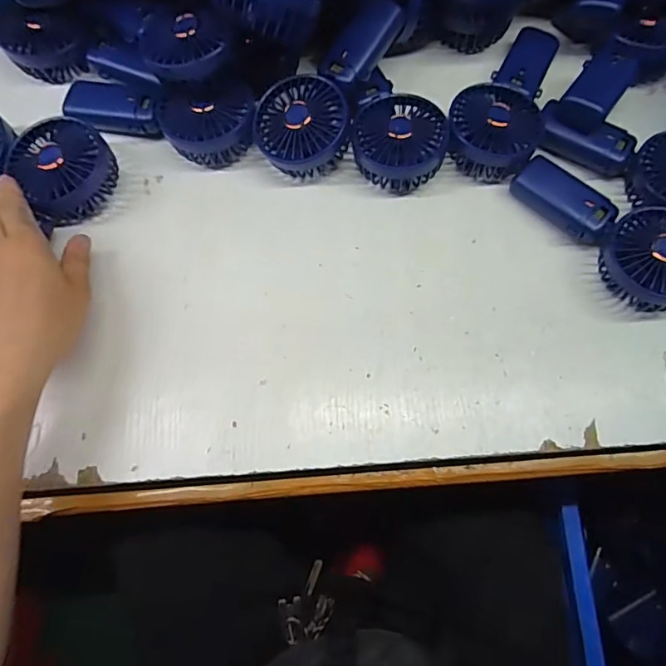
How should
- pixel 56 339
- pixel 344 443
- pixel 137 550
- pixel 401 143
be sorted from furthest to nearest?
pixel 137 550 → pixel 401 143 → pixel 344 443 → pixel 56 339

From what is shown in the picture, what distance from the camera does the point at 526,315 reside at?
43.6cm

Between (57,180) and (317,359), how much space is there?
27.4 centimetres

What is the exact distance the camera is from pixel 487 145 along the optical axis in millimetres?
448

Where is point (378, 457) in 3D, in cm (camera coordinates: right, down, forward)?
(3.7, 10.0, 40.4)

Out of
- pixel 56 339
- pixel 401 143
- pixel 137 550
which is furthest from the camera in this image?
pixel 137 550

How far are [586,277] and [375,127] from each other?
0.772ft

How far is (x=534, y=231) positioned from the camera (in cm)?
46.2

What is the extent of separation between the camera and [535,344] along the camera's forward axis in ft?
1.41

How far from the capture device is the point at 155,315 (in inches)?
17.73

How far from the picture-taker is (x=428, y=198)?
0.48 meters

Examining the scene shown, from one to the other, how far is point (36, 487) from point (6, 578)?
3.15 inches

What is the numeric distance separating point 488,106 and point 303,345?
10.75 inches

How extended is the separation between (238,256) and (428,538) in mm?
460

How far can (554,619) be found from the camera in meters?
0.57

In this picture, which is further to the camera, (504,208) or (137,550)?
(137,550)

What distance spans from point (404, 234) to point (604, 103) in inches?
8.55

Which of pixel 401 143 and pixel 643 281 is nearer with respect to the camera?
pixel 643 281

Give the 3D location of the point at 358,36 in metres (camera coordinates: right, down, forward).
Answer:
(0.024, -0.272, 0.462)

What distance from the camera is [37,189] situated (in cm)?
45.3

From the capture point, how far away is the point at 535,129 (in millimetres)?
453

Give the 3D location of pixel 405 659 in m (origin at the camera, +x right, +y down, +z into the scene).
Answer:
(0.066, 0.292, 0.448)

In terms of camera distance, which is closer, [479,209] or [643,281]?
[643,281]
